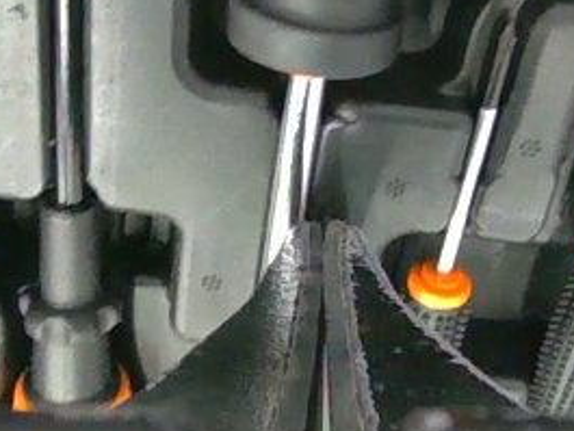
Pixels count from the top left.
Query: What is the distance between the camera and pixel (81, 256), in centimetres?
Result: 15.7 cm
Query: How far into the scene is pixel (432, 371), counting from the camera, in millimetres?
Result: 88 mm
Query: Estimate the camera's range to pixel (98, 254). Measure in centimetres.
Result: 16.0 cm
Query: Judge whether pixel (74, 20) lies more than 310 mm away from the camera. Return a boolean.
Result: false
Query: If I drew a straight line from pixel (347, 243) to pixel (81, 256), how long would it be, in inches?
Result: 1.9 in
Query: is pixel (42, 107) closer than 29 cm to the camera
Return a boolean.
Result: true
